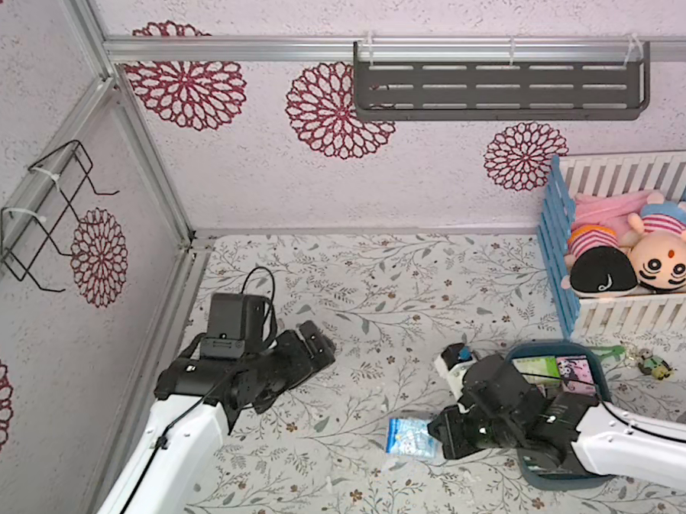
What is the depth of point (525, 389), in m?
0.667
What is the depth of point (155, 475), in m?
0.477
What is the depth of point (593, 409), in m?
0.615
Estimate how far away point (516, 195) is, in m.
1.234
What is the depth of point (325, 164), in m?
1.155
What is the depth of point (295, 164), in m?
1.153
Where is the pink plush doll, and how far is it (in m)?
(598, 266), 1.030 m
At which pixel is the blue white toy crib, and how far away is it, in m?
(572, 174), 1.098 m
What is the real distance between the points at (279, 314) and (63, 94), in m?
0.501
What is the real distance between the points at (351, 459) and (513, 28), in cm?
75.7
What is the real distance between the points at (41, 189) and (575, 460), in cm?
77.9
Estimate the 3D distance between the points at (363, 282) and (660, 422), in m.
0.713
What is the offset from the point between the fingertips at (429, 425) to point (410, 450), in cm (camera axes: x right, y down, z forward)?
-2.8, 3.5, -0.6
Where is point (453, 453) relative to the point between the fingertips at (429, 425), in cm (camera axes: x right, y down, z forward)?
3.0, 0.9, -10.9
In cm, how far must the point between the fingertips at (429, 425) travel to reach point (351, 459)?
16.4
